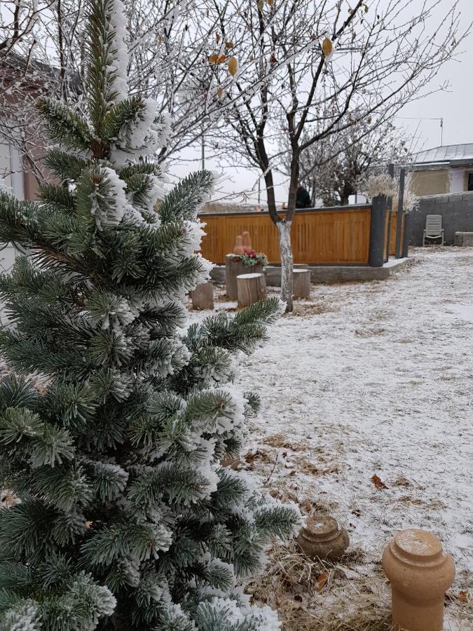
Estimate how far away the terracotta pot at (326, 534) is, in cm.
223.0
